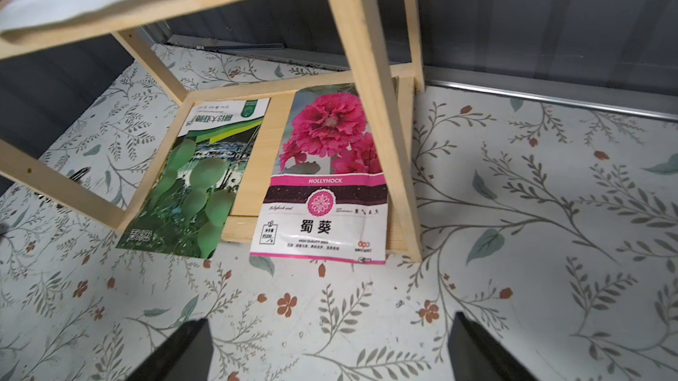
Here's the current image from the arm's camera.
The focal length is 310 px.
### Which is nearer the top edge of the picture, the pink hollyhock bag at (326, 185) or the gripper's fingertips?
the pink hollyhock bag at (326, 185)

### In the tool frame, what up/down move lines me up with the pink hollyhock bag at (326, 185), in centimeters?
down by 5.1 cm

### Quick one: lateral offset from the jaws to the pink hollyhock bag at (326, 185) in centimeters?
left by 0.8 cm

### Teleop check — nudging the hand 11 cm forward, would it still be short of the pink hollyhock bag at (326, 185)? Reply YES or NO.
YES

